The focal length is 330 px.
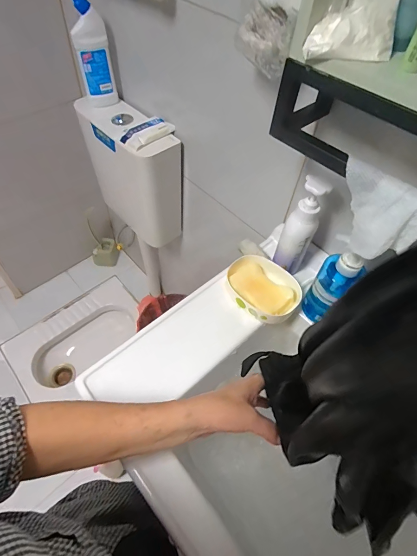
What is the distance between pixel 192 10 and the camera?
2.154 feet

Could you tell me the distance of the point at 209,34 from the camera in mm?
726

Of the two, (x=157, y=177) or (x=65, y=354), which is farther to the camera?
(x=65, y=354)

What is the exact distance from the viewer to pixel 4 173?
1293mm

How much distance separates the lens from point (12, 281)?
65.78 inches

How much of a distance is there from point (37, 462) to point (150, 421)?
0.369 feet

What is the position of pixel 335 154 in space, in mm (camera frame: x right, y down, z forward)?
(159, -156, 406)

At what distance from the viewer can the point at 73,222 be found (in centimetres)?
157.3

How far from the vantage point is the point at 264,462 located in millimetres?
574

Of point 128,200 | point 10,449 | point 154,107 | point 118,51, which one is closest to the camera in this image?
point 10,449

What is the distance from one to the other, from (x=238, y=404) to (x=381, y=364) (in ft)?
0.747

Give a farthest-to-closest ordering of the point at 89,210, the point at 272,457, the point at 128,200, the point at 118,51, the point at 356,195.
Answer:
the point at 89,210 > the point at 128,200 > the point at 118,51 > the point at 272,457 > the point at 356,195

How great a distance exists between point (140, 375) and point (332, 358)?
36.7 centimetres

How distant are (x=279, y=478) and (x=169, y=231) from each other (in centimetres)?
77.3

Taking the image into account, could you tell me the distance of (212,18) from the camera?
26.98 inches

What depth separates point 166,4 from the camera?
0.642 metres

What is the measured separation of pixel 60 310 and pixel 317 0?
1.565 meters

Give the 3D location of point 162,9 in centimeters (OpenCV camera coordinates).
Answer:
(-9.8, -56.7, 65.4)

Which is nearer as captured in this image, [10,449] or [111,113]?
[10,449]

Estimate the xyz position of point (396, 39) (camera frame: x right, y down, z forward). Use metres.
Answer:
(0.208, -0.265, 0.350)

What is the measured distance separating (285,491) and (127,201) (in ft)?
2.884

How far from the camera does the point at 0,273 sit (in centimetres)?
162.3
